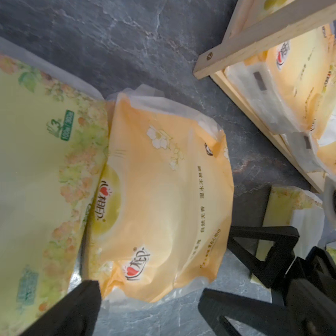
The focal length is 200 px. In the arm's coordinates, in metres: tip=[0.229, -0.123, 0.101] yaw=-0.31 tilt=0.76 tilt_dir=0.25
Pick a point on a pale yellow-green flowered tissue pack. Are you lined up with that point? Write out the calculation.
Pale yellow-green flowered tissue pack: pixel (9, 186)
Going straight down, the gripper lands at: (147, 255)
Error right in the image ≈ -0.063 m
Error up in the image ≈ 0.047 m
Image right, in the arm's axes = (cos(yaw), sin(yaw)) = (cos(-0.31), sin(-0.31)) = (0.952, -0.305)
Image up, in the arm's axes = (-sin(yaw), cos(yaw)) = (0.305, 0.952)
Move = error right × image right + error up × image up = -0.063 × (0.952, -0.305) + 0.047 × (0.305, 0.952) = (-0.046, 0.064) m
Goal = tip + move = (0.229, -0.123) + (-0.046, 0.064) = (0.183, -0.059) m
Length of the move = √((-0.046)² + 0.064²) = 0.079 m
Lined up (within 0.02 m)? 0.079 ≥ 0.02, so no
